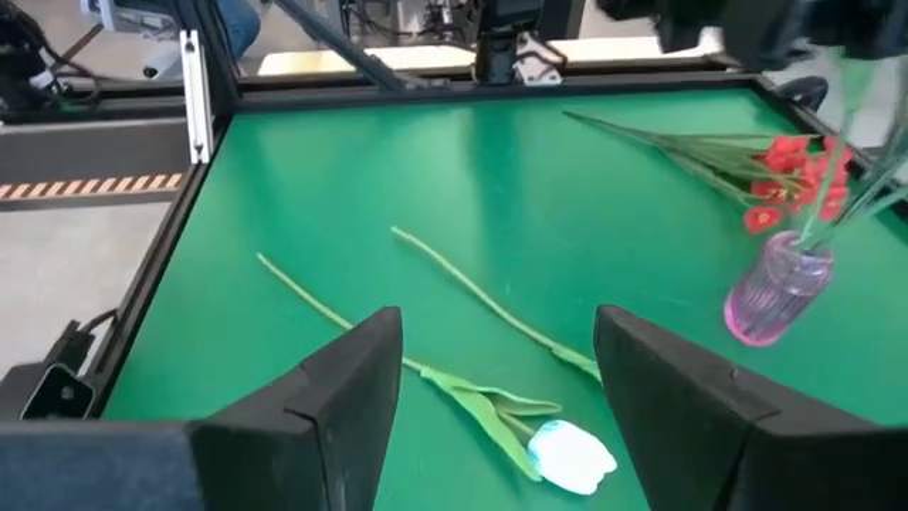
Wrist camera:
Is the tool tip left of the pink vase at (773, 293)? yes
In the approach direction, what's the distance between the fingertips and the pink vase at (773, 293)? Answer in centimetres. 20.5 cm
